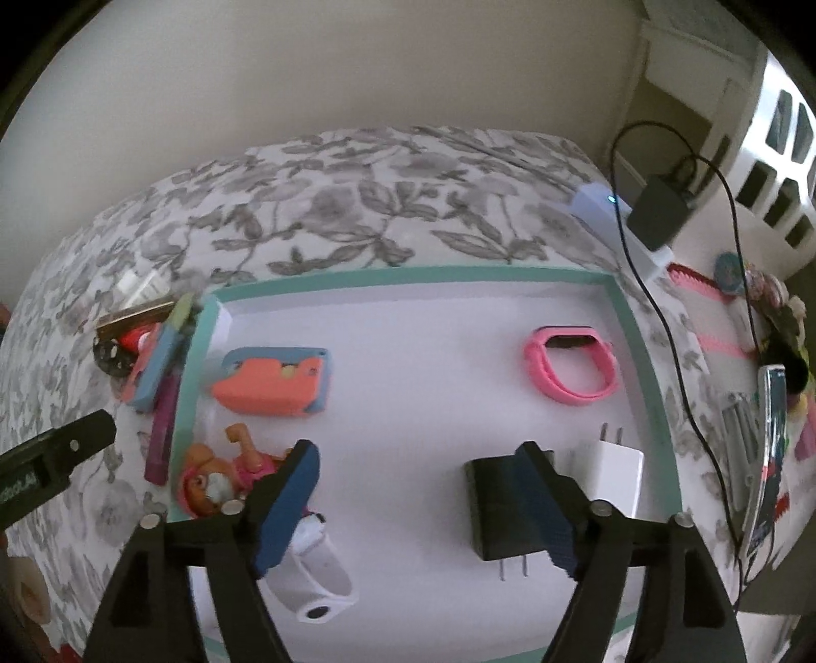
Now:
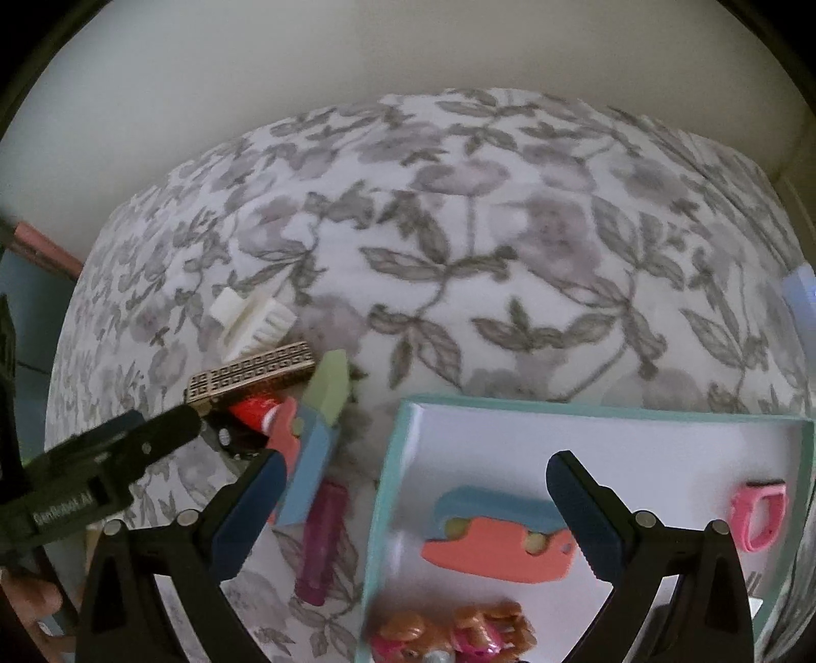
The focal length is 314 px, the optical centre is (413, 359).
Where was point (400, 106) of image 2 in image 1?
[257, 155]
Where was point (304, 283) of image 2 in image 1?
[177, 266]
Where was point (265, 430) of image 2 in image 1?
[139, 350]
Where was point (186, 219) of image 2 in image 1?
[107, 246]
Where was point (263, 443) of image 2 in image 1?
[136, 357]
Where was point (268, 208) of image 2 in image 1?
[163, 229]
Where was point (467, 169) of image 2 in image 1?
[285, 186]
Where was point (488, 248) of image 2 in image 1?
[285, 225]
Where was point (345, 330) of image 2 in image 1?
[196, 287]
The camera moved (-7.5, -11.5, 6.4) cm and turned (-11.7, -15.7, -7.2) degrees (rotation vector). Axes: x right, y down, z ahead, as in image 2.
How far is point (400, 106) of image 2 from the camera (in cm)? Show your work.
Match in image 1: (257, 155)
Lens distortion: too large to triangulate
Depth: about 24.1 cm
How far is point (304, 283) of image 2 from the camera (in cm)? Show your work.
Match in image 1: (177, 266)
Lens distortion: too large to triangulate
Depth: about 20.0 cm
